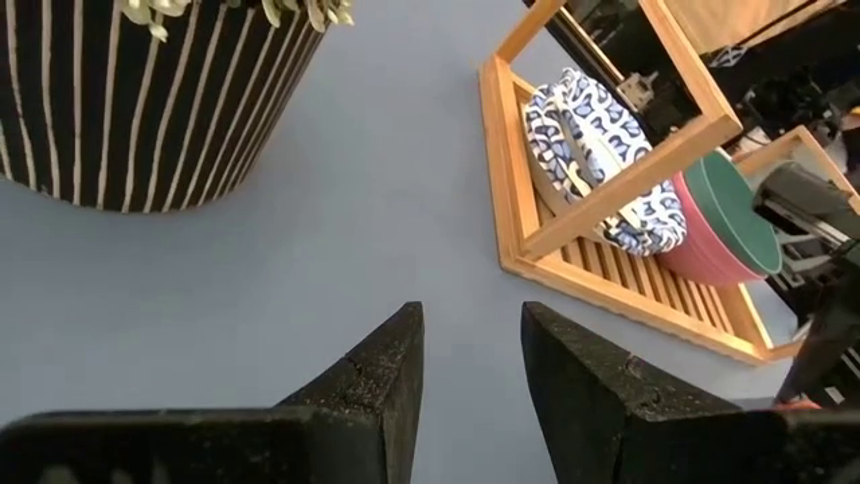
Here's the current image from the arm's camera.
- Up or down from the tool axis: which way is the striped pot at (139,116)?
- up
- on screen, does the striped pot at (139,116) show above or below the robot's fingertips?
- above
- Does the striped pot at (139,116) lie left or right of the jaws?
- left
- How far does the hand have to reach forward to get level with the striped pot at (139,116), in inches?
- 2.2 inches
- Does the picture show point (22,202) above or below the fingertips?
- above
